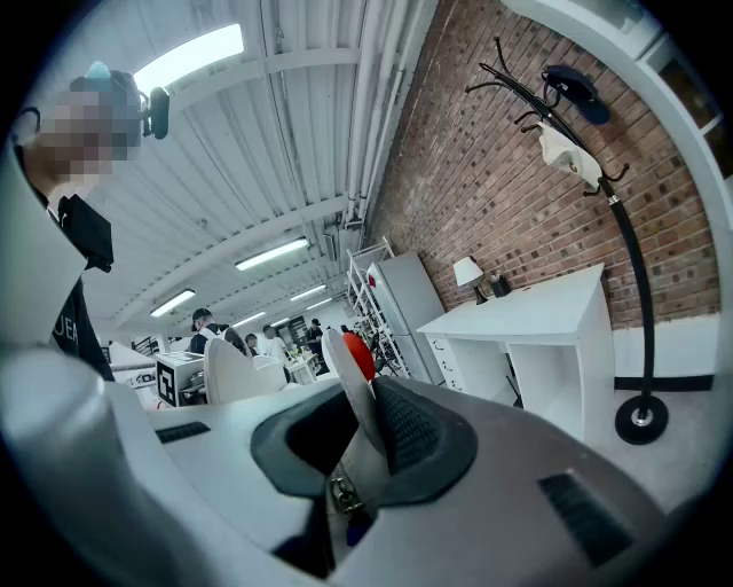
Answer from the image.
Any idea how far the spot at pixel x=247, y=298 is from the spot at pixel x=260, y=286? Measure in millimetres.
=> 647 mm
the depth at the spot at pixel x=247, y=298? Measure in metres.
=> 4.098 m
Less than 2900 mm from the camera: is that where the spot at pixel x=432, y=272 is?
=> yes
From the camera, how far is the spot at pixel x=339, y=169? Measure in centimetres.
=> 200.5 cm
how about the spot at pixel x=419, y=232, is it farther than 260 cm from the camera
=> no
